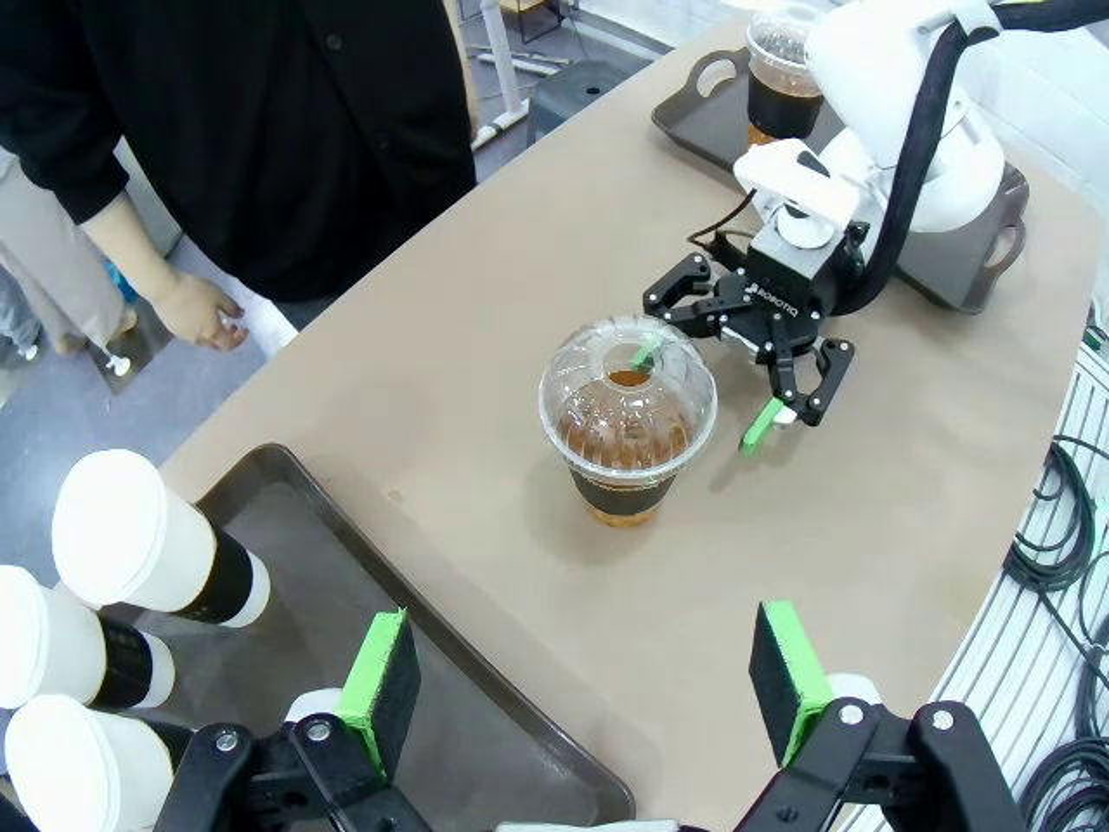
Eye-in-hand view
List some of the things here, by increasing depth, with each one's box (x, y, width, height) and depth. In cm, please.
1. white paper cup: [0, 565, 175, 144]; 26.7 cm
2. white paper cup: [52, 449, 218, 178]; 28.2 cm
3. clear plastic cup: [539, 315, 178, 212]; 29.8 cm
4. dark brown tray: [137, 445, 497, 387]; 38.0 cm
5. clear plastic cup: [747, 2, 78, 142]; 49.1 cm
6. dark brown tray: [652, 49, 377, 265]; 52.1 cm
7. gray trash bin: [527, 59, 102, 87]; 143.7 cm

